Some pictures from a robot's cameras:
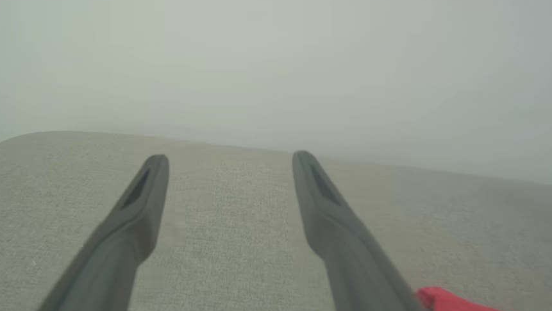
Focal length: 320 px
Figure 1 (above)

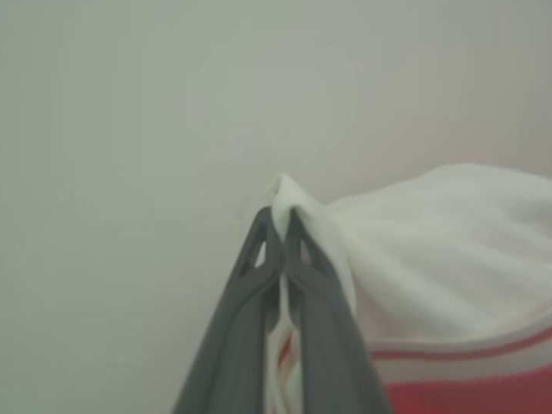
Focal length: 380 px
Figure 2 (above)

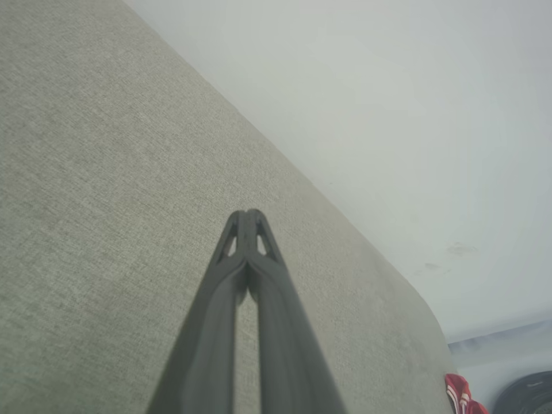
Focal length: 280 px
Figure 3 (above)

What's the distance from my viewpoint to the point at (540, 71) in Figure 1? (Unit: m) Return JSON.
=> {"result_m": 0.628}
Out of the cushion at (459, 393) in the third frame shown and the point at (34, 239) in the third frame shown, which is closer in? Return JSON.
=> {"result": "point at (34, 239) in the third frame shown"}
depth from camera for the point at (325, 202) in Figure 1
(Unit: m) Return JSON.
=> {"result_m": 0.082}
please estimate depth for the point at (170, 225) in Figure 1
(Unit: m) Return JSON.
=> {"result_m": 0.305}
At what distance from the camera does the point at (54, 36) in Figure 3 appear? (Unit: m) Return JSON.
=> {"result_m": 0.212}
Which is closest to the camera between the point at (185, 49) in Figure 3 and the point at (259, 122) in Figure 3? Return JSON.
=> {"result": "point at (185, 49) in Figure 3"}
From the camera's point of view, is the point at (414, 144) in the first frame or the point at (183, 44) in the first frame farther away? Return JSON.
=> {"result": "point at (414, 144) in the first frame"}
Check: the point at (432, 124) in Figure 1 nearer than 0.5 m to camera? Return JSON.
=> {"result": false}
